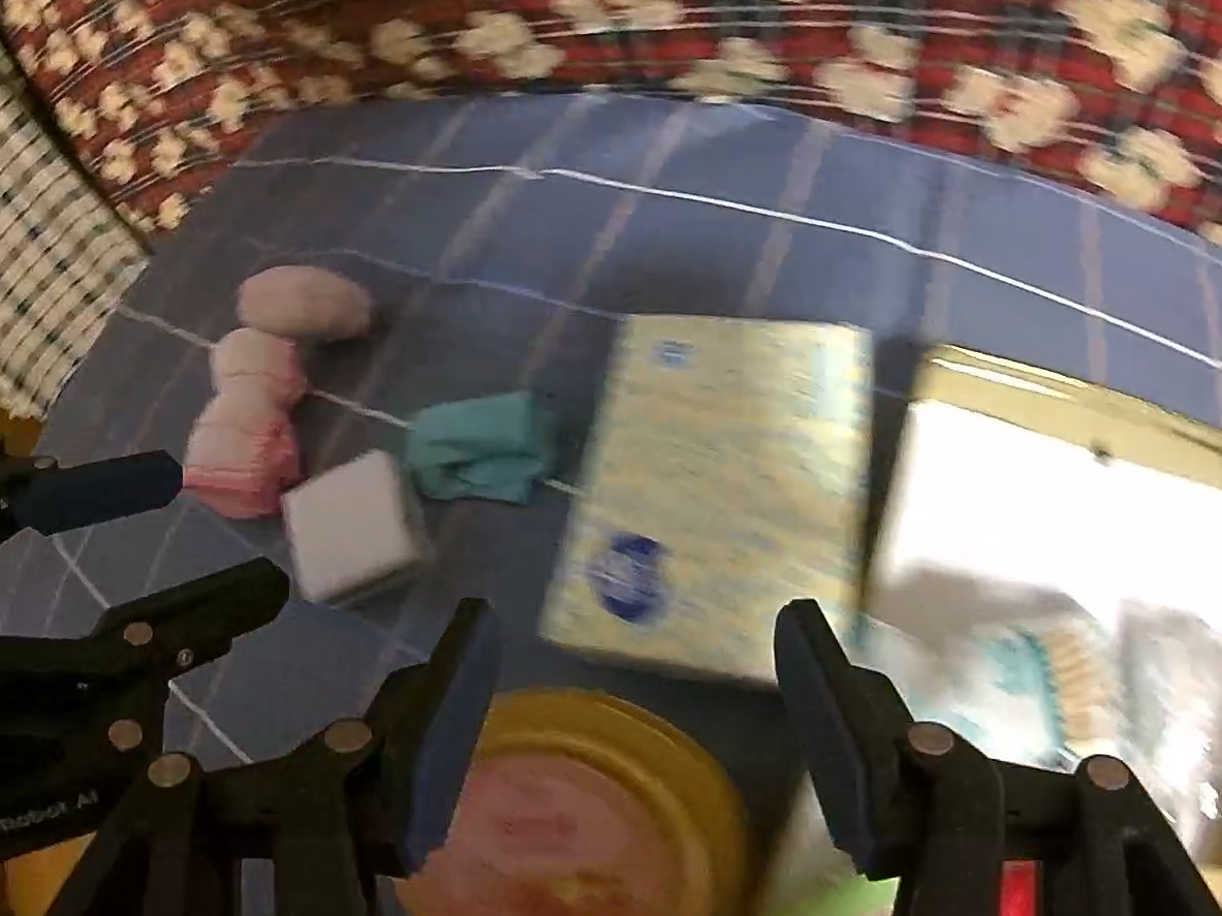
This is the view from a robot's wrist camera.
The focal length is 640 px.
To find the white sponge block at [354, 518] in a copy of this photo rotated 180 degrees, should you look on the right or left? Right.
One statement says the white sponge block at [354, 518] is right of the image centre; another says it is left. Which should be rejected, the first or the second? The first.
